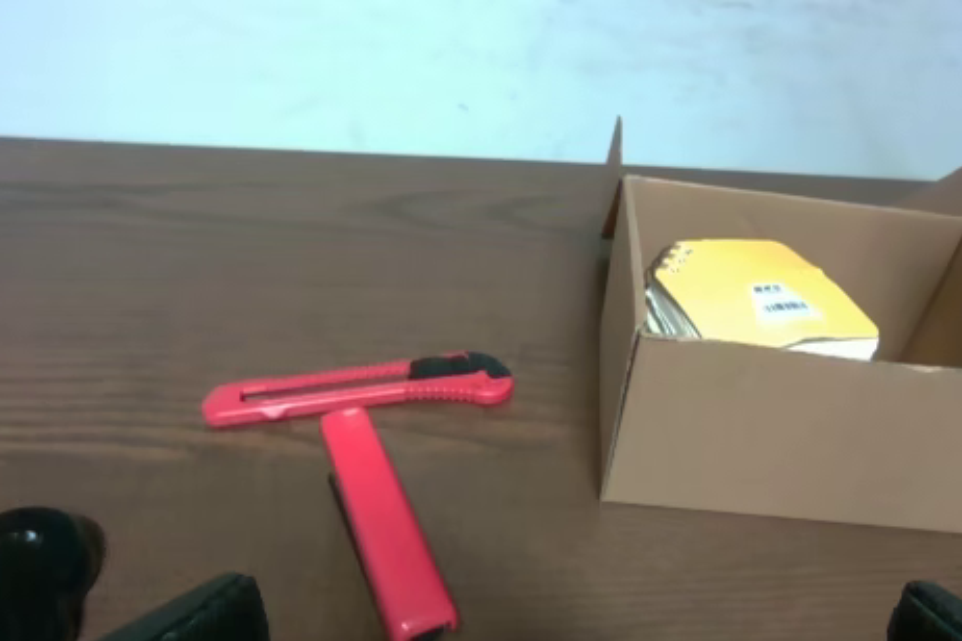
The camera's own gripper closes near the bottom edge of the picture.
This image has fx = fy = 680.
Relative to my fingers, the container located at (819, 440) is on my right.
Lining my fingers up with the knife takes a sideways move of eleven centimetres left.
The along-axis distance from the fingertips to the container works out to seventeen centimetres.
